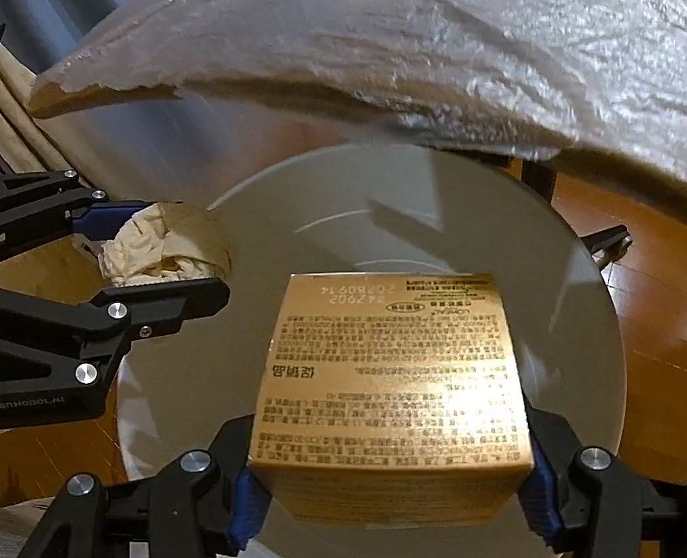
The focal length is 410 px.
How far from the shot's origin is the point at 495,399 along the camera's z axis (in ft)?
0.232

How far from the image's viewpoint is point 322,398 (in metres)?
0.077

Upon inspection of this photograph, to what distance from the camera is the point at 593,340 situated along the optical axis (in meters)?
0.160

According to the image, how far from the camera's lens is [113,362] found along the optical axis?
116 millimetres

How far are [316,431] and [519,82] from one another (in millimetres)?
98

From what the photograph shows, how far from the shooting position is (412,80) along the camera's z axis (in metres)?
0.106

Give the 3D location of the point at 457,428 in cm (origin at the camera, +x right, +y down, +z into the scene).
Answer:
(2.0, 2.7, 6.9)

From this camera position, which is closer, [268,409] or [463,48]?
[268,409]

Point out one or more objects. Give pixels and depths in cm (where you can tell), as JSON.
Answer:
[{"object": "bin", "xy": [569, 334]}, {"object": "box", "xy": [392, 361], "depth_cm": 8.0}, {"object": "wad", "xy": [169, 251], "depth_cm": 16.2}]

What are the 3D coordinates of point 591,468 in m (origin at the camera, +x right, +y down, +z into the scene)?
(0.042, 0.034, 0.057)

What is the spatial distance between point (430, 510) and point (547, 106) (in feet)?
0.340

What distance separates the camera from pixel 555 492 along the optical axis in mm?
58

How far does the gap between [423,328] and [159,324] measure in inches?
3.88

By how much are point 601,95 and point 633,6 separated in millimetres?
69

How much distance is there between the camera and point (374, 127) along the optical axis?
0.115m

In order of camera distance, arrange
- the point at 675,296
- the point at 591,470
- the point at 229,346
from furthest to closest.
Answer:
the point at 675,296
the point at 229,346
the point at 591,470

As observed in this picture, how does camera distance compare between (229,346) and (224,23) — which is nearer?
(224,23)

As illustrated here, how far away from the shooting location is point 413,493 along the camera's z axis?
75mm
